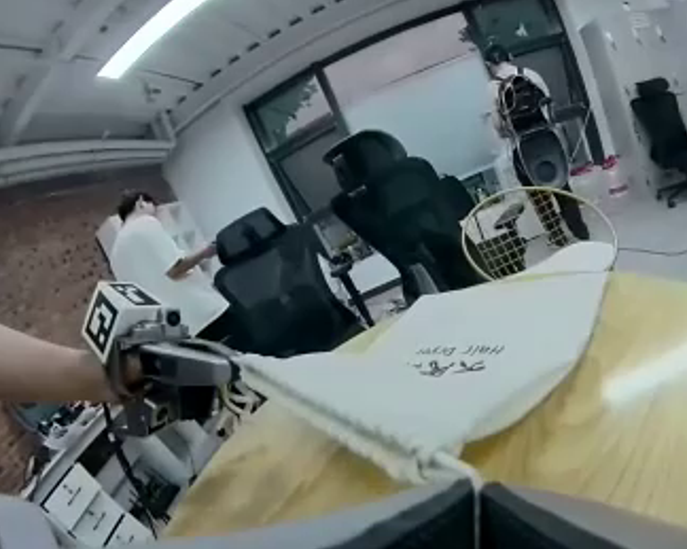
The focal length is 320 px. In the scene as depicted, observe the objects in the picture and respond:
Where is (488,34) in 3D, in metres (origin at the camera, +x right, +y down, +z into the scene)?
(1.426, -2.907, 3.164)

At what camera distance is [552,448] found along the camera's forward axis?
143mm

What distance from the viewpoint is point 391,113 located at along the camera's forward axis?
3.705 m

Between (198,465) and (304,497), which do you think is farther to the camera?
(198,465)

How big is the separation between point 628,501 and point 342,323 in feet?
5.445

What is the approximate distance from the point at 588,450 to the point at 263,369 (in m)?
0.285

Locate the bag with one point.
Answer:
(454,361)

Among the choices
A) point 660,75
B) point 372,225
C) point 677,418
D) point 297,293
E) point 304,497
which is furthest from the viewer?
point 660,75

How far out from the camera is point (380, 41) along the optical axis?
11.591 feet

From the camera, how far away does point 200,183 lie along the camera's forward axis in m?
4.123

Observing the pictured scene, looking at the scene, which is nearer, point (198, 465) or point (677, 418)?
point (677, 418)

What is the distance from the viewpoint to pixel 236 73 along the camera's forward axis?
142.00 inches

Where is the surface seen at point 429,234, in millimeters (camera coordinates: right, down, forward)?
(311, -157, 1185)

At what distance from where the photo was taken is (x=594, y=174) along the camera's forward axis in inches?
97.54

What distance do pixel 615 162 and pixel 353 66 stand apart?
3.142 metres

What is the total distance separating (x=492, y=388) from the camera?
211 mm

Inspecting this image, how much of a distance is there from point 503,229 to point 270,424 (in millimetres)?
1211

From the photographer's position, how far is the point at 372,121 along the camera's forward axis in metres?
3.786
